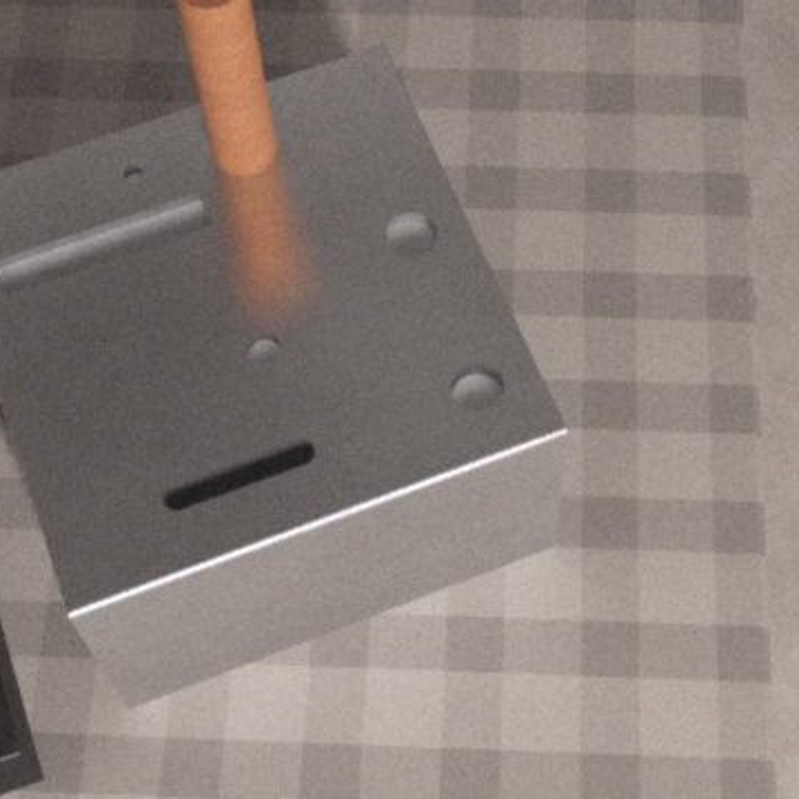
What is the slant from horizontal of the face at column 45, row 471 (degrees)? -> ~0 deg
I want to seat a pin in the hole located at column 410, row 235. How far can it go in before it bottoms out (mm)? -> ~3 mm
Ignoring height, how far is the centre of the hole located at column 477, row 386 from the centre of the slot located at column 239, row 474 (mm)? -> ~58 mm
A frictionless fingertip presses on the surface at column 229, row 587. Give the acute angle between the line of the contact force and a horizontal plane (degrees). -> ~0 deg
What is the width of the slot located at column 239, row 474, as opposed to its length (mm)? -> ~6 mm
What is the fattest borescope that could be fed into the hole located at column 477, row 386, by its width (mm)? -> ~12 mm
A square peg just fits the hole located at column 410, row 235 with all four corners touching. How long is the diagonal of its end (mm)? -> ~13 mm
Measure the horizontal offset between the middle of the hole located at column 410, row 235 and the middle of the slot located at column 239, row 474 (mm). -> ~74 mm
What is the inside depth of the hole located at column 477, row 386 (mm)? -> ~6 mm
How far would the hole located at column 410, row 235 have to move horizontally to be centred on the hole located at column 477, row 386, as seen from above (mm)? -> ~44 mm
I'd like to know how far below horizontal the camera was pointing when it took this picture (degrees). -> ~64 deg
